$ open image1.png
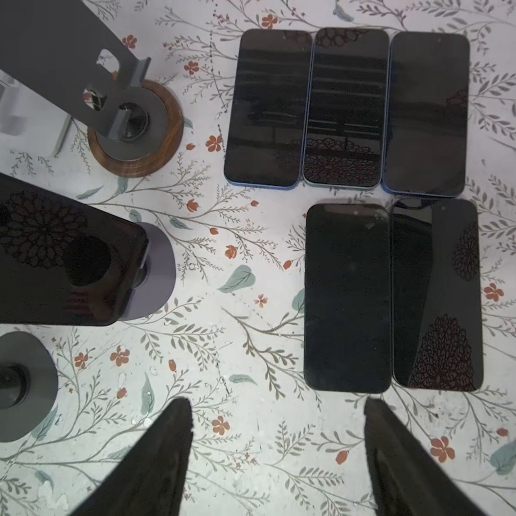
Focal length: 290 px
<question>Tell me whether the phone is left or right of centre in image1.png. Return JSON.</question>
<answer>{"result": "right"}</answer>
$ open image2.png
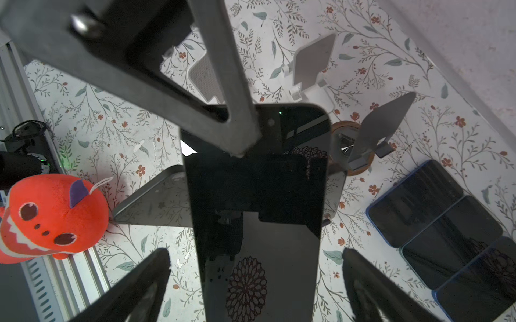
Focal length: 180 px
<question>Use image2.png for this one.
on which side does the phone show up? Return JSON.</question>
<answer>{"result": "right"}</answer>
